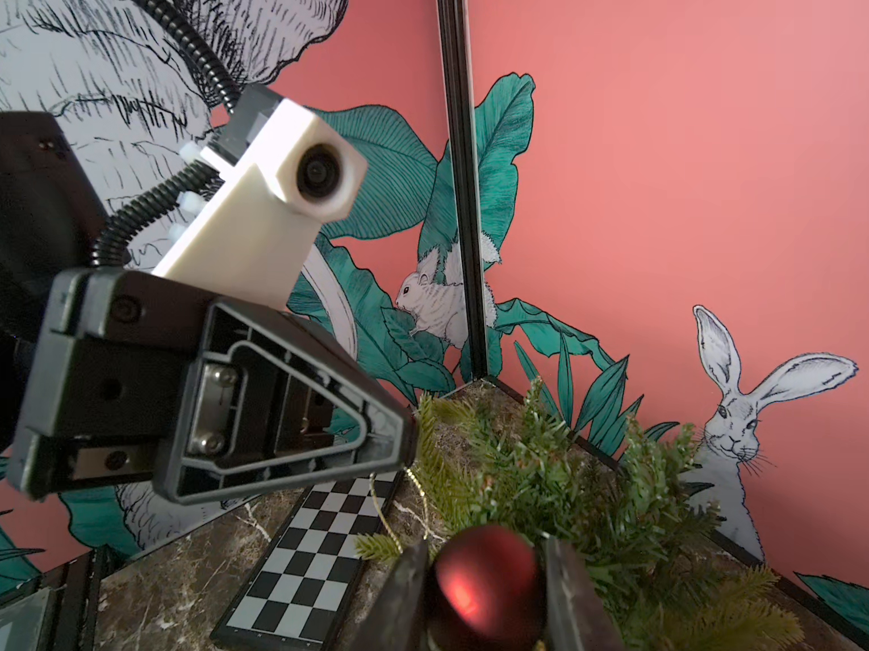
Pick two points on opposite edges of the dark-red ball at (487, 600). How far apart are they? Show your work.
True span: about 2.4 cm
Edge pixels: (426, 600), (544, 600)
Span in the image = 544 - 426 = 118 px
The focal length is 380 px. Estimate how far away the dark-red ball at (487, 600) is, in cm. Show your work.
Distance from the camera = focal length * true span / span in the image = 380 * 2.4 / 118 = 7.7 cm
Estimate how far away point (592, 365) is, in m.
0.641
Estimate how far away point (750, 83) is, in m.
0.377
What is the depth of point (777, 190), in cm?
38.5
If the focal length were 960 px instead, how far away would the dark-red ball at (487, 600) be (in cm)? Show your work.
Distance from the camera = focal length * true span / span in the image = 960 * 2.4 / 118 = 19.5 cm
